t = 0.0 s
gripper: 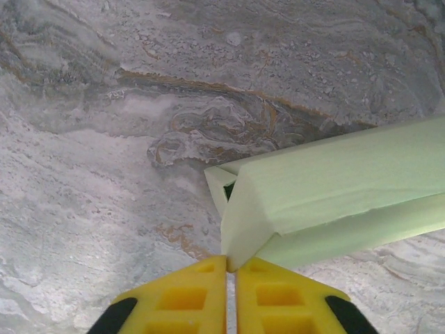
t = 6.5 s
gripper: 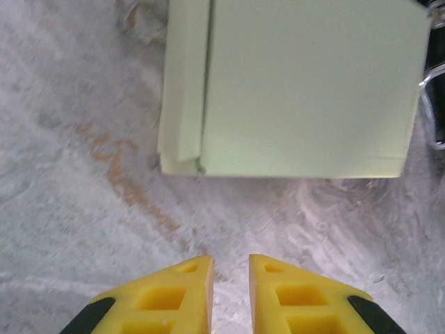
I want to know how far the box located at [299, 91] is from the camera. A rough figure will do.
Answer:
About 12 centimetres.
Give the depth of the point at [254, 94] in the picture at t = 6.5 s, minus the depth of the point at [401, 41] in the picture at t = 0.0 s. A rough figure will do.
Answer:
-11 centimetres.
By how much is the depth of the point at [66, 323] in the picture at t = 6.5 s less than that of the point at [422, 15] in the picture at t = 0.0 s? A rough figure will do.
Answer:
9 centimetres.
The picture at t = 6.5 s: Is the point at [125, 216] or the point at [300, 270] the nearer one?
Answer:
The point at [300, 270].
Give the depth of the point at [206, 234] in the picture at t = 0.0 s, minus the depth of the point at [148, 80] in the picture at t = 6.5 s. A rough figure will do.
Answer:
8 centimetres.
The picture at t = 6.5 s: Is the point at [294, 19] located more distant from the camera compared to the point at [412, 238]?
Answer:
No.
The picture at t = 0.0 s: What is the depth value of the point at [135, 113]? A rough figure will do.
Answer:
About 20 centimetres.
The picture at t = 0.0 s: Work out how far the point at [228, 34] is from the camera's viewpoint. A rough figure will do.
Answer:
About 20 centimetres.
